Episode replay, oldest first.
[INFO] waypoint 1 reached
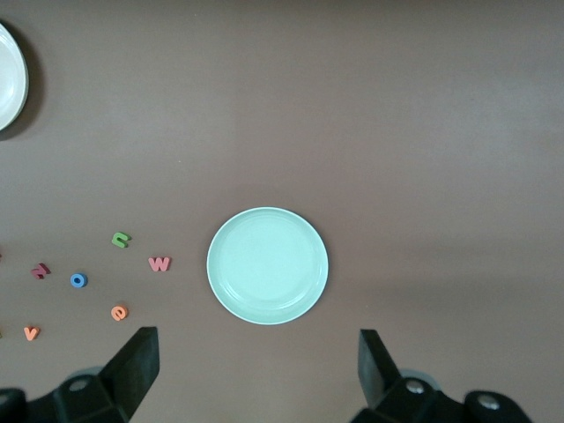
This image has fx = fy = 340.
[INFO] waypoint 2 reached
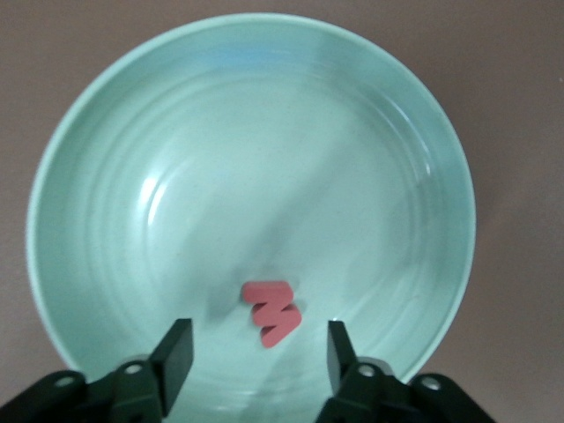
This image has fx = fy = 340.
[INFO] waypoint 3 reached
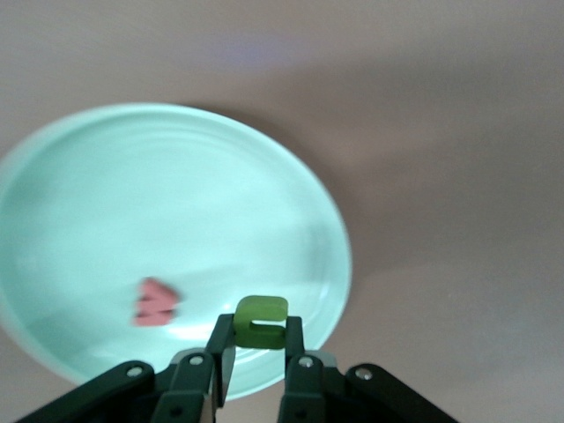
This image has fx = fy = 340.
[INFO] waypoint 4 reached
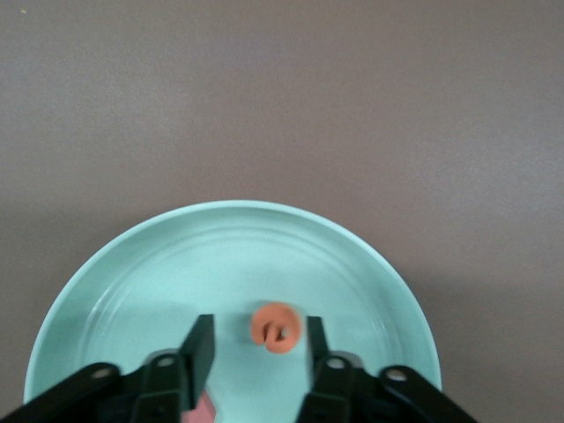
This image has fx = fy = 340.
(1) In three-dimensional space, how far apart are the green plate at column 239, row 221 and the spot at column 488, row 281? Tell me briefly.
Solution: Estimated: 142 mm.
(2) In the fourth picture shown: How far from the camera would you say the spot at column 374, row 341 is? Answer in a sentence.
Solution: Its depth is about 180 mm.
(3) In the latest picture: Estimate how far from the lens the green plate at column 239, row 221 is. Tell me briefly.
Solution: About 170 mm.
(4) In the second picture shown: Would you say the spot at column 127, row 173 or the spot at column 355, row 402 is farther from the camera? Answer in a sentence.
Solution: The farther one is the spot at column 127, row 173.
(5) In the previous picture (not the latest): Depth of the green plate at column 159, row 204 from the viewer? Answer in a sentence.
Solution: The green plate at column 159, row 204 sits about 191 mm away.
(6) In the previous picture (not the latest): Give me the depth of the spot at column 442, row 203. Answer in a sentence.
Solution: The spot at column 442, row 203 sits about 205 mm away.
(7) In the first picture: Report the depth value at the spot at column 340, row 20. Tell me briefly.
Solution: Somewhere near 520 mm.
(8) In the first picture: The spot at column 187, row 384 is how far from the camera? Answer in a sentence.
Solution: It's about 619 mm away.
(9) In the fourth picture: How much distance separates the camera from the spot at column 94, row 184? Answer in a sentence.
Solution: I'd say 180 mm.
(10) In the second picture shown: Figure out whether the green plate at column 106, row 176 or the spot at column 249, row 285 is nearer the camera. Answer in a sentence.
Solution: The green plate at column 106, row 176 is closer to the camera.
